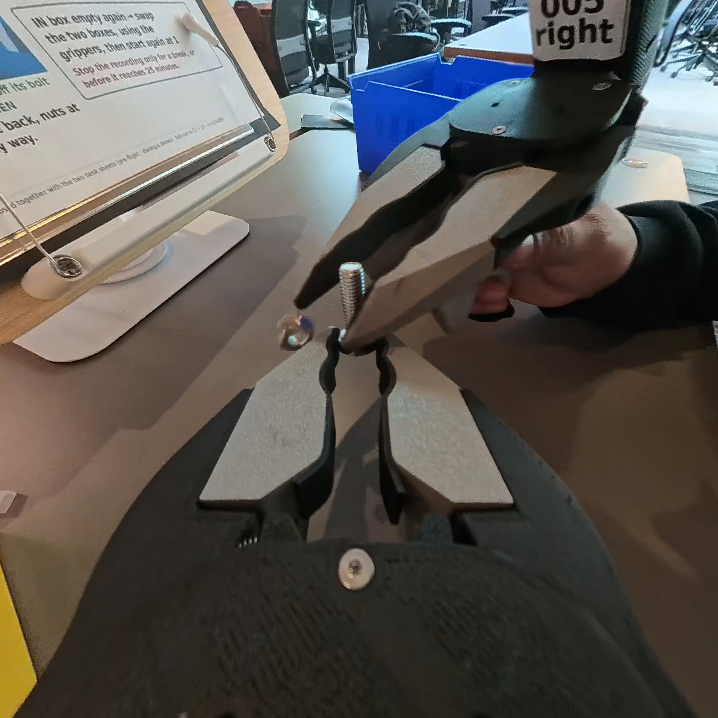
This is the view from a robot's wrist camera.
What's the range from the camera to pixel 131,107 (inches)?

7.6

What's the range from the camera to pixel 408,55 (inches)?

59.6

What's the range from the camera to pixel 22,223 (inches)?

5.4

